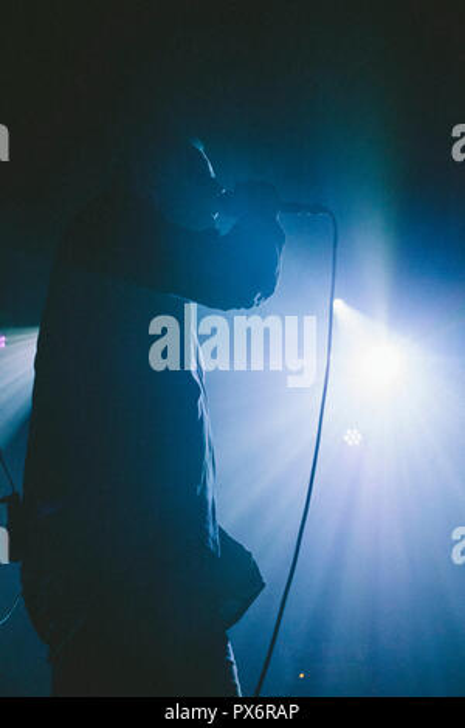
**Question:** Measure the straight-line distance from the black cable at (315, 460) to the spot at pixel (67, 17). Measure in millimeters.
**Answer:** I get 1300 millimeters.

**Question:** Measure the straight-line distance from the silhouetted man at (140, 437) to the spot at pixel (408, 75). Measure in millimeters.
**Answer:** I get 1315 millimeters.

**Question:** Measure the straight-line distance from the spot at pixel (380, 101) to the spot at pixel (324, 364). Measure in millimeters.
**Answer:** I get 775 millimeters.

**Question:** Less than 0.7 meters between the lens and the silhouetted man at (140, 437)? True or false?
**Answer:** false

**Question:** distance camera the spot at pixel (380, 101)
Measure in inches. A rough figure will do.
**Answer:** It's 70 inches away.

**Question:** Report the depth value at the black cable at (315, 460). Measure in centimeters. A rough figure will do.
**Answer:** Its depth is about 147 centimeters.

